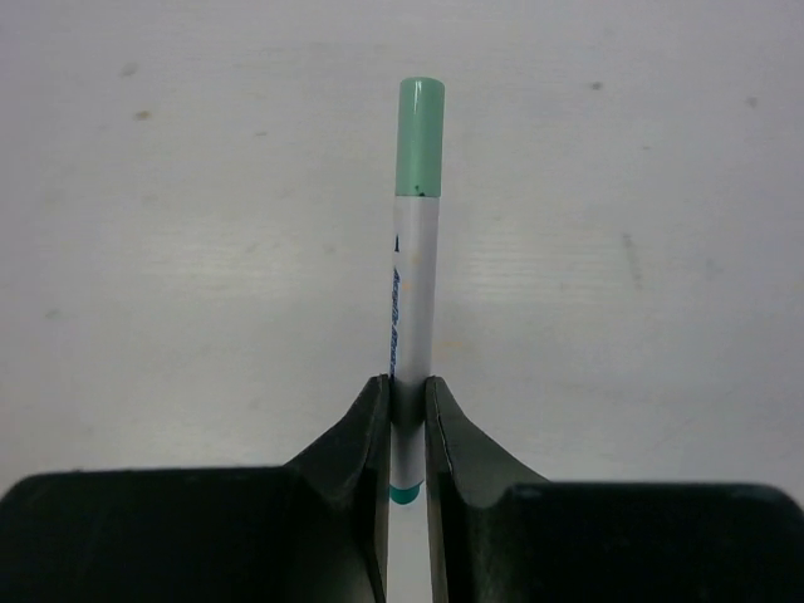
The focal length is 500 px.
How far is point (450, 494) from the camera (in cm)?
6.9
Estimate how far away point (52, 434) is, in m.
0.286
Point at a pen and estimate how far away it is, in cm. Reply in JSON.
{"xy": [411, 289], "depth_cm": 13.5}
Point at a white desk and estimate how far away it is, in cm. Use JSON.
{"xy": [163, 251], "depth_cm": 28.0}
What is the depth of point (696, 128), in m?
0.250
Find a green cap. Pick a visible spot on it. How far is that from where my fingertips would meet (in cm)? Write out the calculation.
Where the fingertips would meet: at (407, 368), depth ≈ 14.9 cm
Green cap: at (421, 138), depth ≈ 12.8 cm
Forward = object depth - fingertip depth = 12.8 - 14.9 = -2.1 cm
Right of the fingertips ≈ 0.4 cm
Down from the fingertips ≈ -6.2 cm
Distance = sqrt(forward^2 + right^2 + down^2) = sqrt((-2.1)^2 + 0.4^2 + (-6.2)^2) = 6.6 cm
